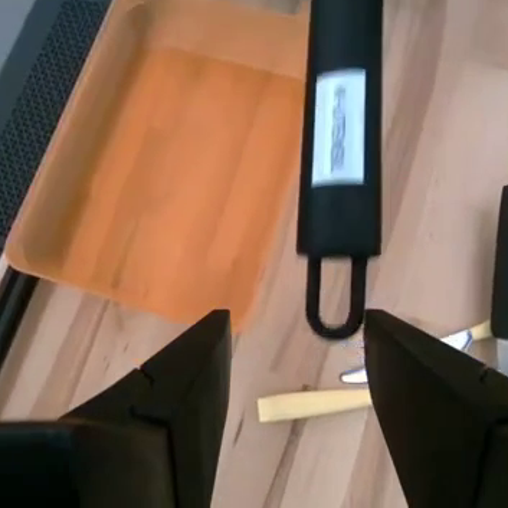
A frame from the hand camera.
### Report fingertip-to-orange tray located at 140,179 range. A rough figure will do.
34 cm

